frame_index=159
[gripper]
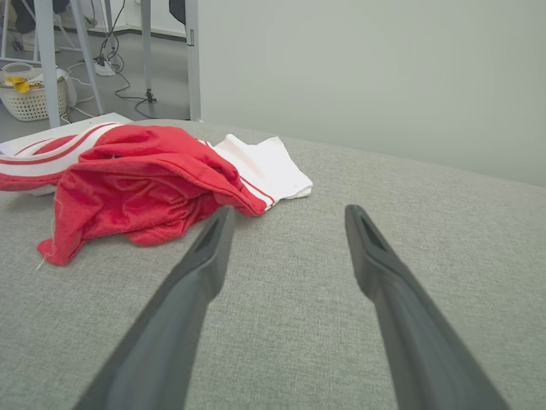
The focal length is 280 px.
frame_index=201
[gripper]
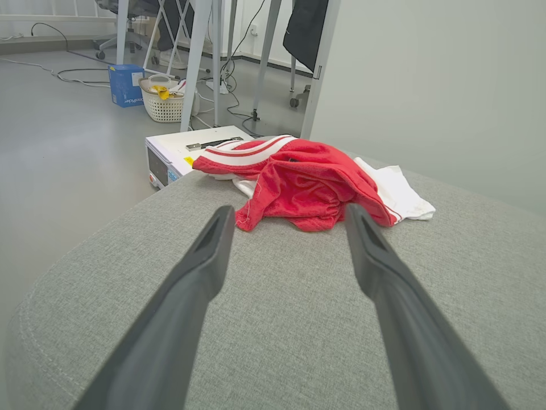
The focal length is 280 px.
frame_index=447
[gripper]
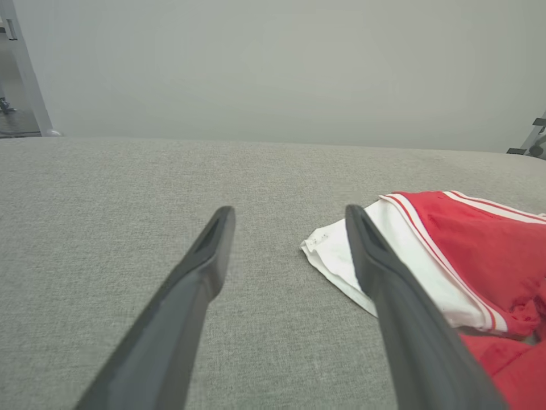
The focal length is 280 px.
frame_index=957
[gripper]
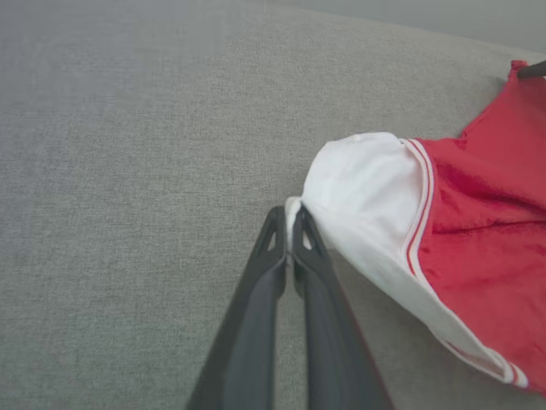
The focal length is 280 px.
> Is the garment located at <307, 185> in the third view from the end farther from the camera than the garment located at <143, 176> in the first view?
yes
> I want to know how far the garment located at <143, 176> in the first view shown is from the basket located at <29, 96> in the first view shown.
110.7 cm
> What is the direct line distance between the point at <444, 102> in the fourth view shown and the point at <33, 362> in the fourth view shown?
35.5 cm
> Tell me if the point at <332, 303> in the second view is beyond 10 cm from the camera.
yes
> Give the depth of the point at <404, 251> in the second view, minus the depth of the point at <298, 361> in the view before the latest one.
11.7 cm
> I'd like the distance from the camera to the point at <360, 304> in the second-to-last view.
19.5 cm
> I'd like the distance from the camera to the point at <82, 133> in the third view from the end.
113.8 cm
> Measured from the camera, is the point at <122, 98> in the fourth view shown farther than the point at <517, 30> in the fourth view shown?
no
